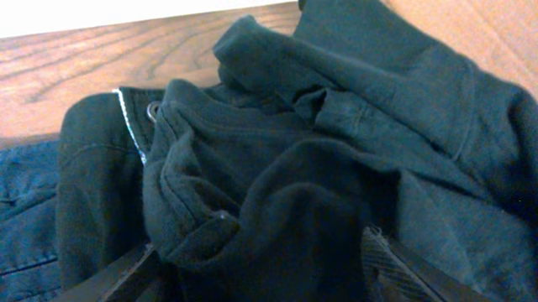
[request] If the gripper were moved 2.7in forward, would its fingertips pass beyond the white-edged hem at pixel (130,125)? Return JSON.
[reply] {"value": true}
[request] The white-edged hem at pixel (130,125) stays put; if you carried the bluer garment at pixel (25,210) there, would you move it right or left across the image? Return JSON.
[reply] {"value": "right"}
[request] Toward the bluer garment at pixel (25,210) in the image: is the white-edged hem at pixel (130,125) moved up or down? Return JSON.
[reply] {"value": "down"}
